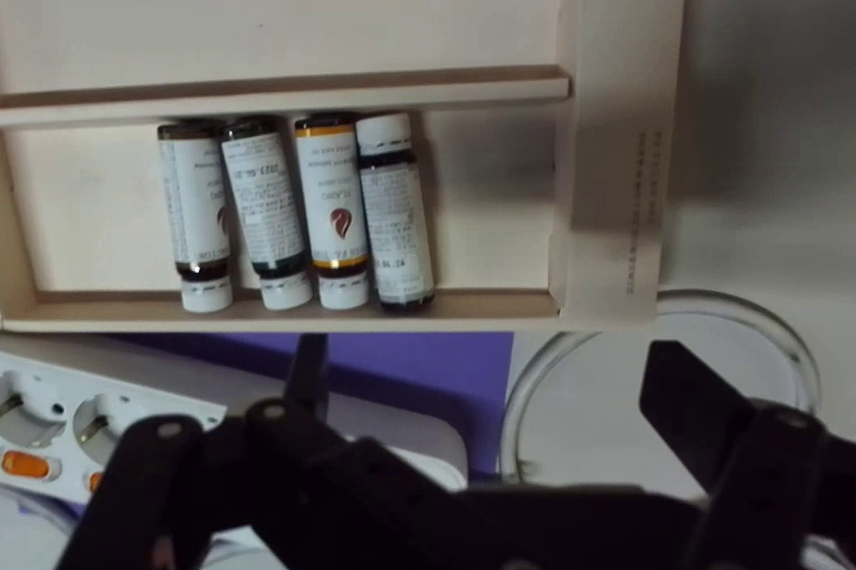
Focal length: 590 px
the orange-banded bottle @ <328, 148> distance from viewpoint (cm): 23.1
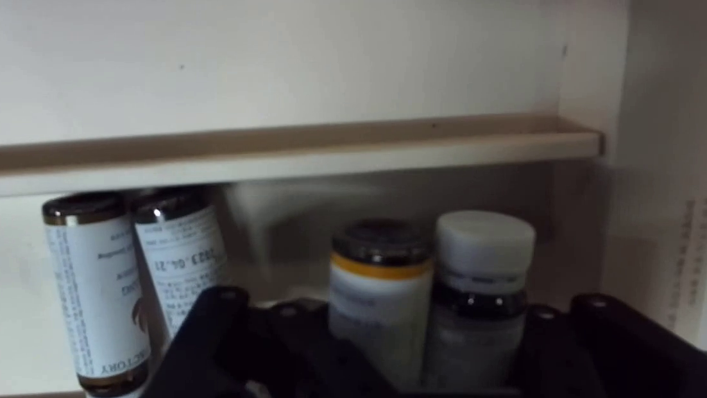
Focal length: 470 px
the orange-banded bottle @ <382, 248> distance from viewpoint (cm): 11.2
